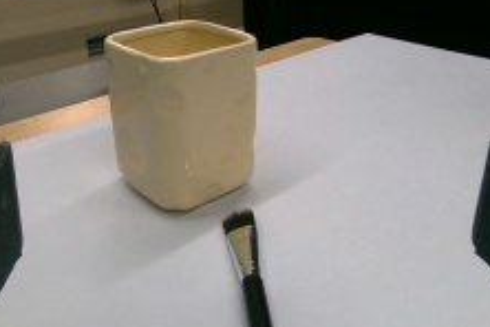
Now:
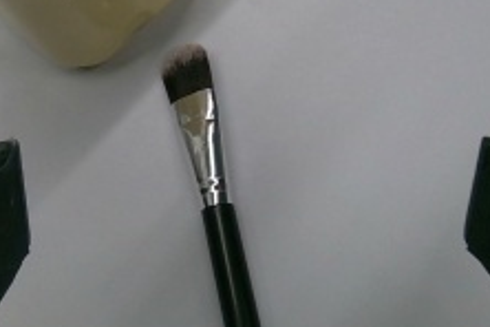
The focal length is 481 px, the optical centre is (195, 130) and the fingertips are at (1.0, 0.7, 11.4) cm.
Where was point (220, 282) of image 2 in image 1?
[252, 319]
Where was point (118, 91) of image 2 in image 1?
[192, 228]
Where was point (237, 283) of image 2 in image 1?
[264, 320]
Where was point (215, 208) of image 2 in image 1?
[250, 279]
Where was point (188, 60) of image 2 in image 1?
[241, 213]
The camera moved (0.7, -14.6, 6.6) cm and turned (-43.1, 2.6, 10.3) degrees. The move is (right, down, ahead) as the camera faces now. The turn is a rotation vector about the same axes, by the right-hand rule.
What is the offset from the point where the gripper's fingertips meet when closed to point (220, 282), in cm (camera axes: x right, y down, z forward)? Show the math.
Same point in image 1: (252, 319)
Lens distortion: small
Without the rotation = (252, 319) rotated by (43.1, -2.6, -10.3) degrees = (228, -71)
Disparity in y = -71 - 282 = -353 px
Pixels from centre = -71 - 130 = -201 px
Depth = (focal length · move down - pixels from centre · move ahead) / disparity = (481 · (-14.6) - (-201) · 6.6) / (-353) = (-7022.6 - (-1326.6)) / (-353) = -5696 / (-353) = 16.1 cm
Right of the camera = (x - centre x) · depth / focal length = (220 - 195) · 16.1 / 481 = 0.8 cm
Down from the camera = (y - centre y) · depth / focal length = (282 - 130) · 16.1 / 481 = 5.1 cm
From the fingertips = (right, down, depth) - fingertips = (0.8, 5.1, 16.1) - (1.0, 0.7, 11.4) = (-0.2, 4.4, 4.7) cm
Would the fingertips close on that exact spot? no
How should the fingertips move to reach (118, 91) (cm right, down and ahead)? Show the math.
Same point in image 1: (192, 228)
Lens distortion: small
Without the rotation = (192, 228) rotated by (43.1, -2.6, -10.3) degrees = (150, -162)
Disparity in y = -162 - 91 = -253 px
Pixels from centre = -162 - 130 = -292 px
Depth = (focal length · move down - pixels from centre · move ahead) / disparity = (481 · (-14.6) - (-292) · 6.6) / (-253) = (-7022.6 - (-1927.2)) / (-253) = -5095.4 / (-253) = 20.1 cm
Right of the camera = (x - centre x) · depth / focal length = (118 - 195) · 20.1 / 481 = -3.2 cm
Down from the camera = (y - centre y) · depth / focal length = (91 - 130) · 20.1 / 481 = -1.6 cm
From the fingertips = (right, down, depth) - fingertips = (-3.2, -1.6, 20.1) - (1.0, 0.7, 11.4) = (-4.2, -2.3, 8.7) cm
Would the fingertips close on that exact spot? no
